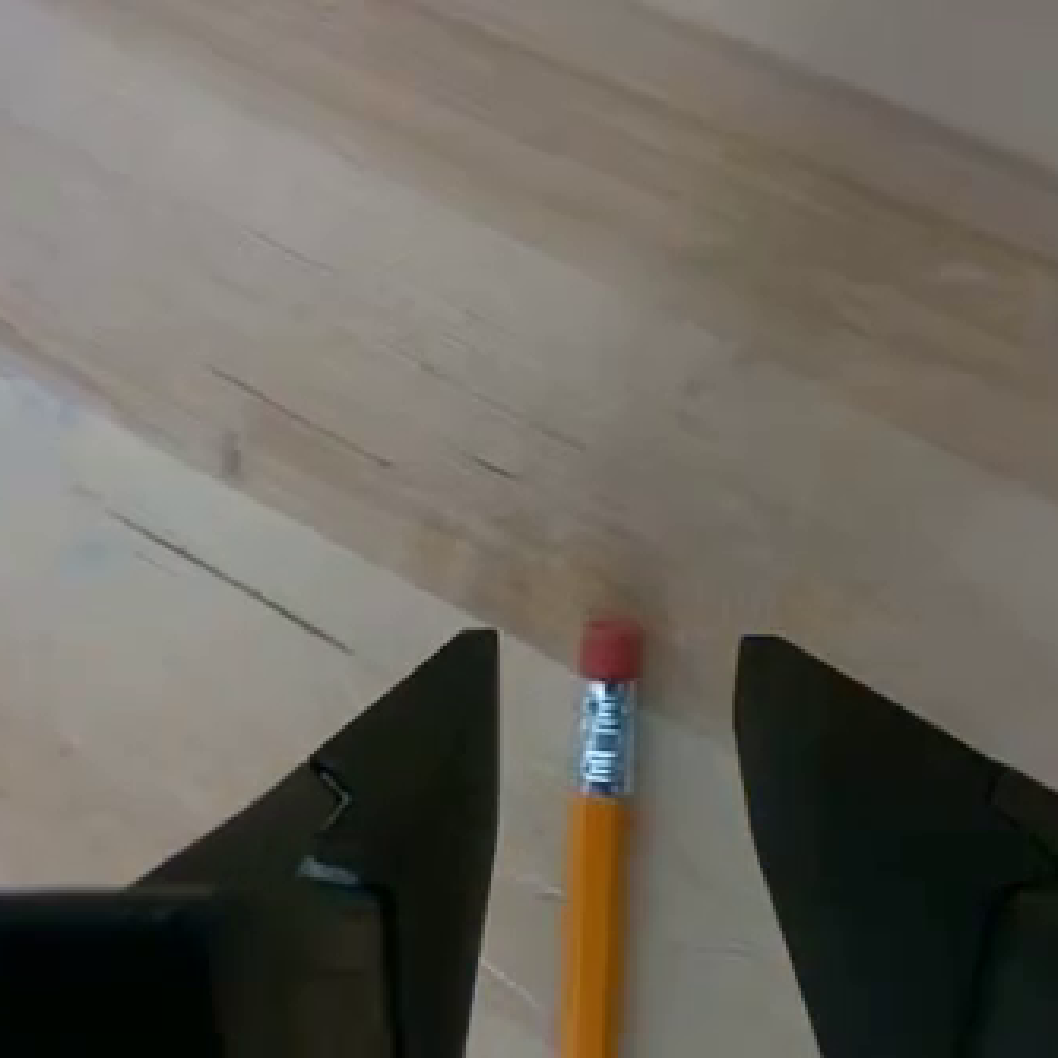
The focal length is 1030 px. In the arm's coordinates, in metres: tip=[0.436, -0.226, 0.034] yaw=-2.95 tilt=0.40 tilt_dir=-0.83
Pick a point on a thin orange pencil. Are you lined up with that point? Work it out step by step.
Thin orange pencil: at (612, 644)
Where the gripper would land: (642, 647)
Offset right in the picture ~ -0.004 m
Offset up in the picture ~ 0.001 m
Picture right, in the arm's axes = (cos(yaw), sin(yaw)) = (cos(-2.95), sin(-2.95)) = (-0.982, -0.190)
Picture up, in the arm's axes = (-sin(yaw), cos(yaw)) = (0.190, -0.982)
Move = offset right * picture right + offset up * picture up = -0.004 * (-0.982, -0.190) + 0.001 * (0.190, -0.982) = (0.004, 0.000) m
New position = tip + move = (0.436, -0.226) + (0.004, 0.000) = (0.440, -0.226) m
Length of the move = sqrt(0.004**2 + 0.000**2) = 0.004 m
Lined up (within 0.02 m)? 0.004 < 0.02, so yes
